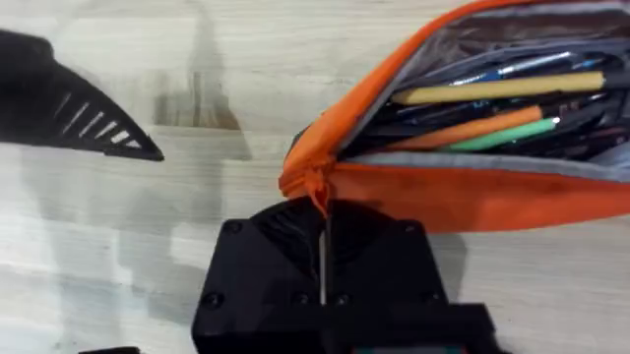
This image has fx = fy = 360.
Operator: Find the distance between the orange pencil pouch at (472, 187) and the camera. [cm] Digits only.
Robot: 18
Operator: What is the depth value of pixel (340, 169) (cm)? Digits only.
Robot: 20
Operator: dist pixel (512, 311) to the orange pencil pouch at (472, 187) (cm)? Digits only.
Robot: 12
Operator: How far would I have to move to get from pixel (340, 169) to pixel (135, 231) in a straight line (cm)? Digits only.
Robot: 20
